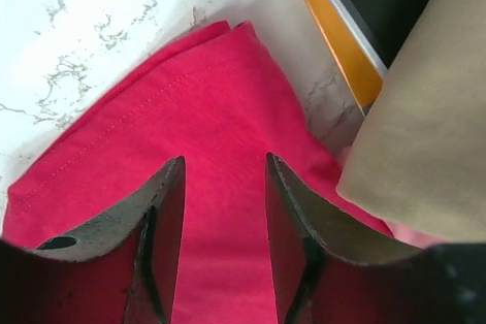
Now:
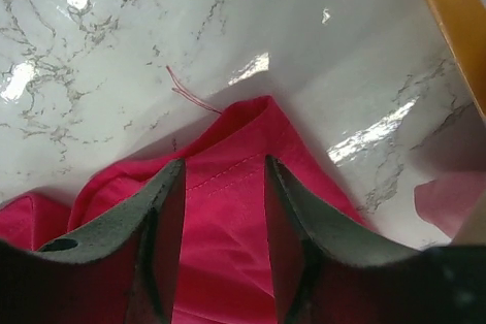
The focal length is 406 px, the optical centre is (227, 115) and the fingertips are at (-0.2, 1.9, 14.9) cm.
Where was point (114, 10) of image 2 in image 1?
[125, 26]
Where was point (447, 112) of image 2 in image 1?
[341, 110]
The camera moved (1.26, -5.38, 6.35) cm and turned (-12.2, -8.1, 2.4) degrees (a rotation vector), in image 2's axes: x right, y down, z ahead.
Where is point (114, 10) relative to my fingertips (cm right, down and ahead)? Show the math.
In image 1: (125, 26)
Lens distortion: small
With the camera's turn undone = (125, 26) rotated by (12.2, 8.1, -2.4) degrees = (174, -63)
Shift in y = -63 - 10 = -73 px
Pixels from centre = -63 - 115 = -178 px
Depth = (focal length * move down - pixels from centre * move ahead) / shift = (406 * (-5.38) - (-178) * 6.35) / (-73) = (-2184.28 - (-1130.3)) / (-73) = -1053.98 / (-73) = 14.4 cm
Right of the camera = (x - centre x) * depth / focal length = (114 - 227) * 14.4 / 406 = -4.0 cm
Down from the camera = (y - centre y) * depth / focal length = (10 - 115) * 14.4 / 406 = -3.7 cm
Offset = (right, down, depth) - fingertips = (-4.0, -3.7, 14.4) - (-0.2, 1.9, 14.9) = (-3.8, -5.6, -0.5) cm
Between the fingers? no
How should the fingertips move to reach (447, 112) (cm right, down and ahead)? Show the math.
In image 1: (341, 110)
Lens distortion: small
With the camera's turn undone = (341, 110) rotated by (12.2, 8.1, -2.4) degrees = (408, 13)
Shift in y = 13 - 112 = -99 px
Pixels from centre = 13 - 115 = -102 px
Depth = (focal length * move down - pixels from centre * move ahead) / shift = (406 * (-5.38) - (-102) * 6.35) / (-99) = (-2184.28 - (-647.7)) / (-99) = -1536.58 / (-99) = 15.5 cm
Right of the camera = (x - centre x) * depth / focal length = (447 - 227) * 15.5 / 406 = 8.4 cm
Down from the camera = (y - centre y) * depth / focal length = (112 - 115) * 15.5 / 406 = -0.1 cm
Offset = (right, down, depth) - fingertips = (8.4, -0.1, 15.5) - (-0.2, 1.9, 14.9) = (8.6, -2.0, 0.6) cm
Between the fingers? no
